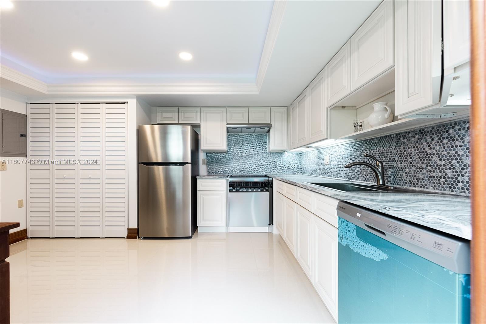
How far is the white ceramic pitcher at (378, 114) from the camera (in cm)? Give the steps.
Edges: (367, 118), (393, 118)
Physical span ≈ 19.4 cm
Apparent span = 393 − 367 = 26 px
Focal length ≈ 210 px
Distance = focal length × physical span / apparent span = 210 × 19.4 / 26 = 156.7 cm
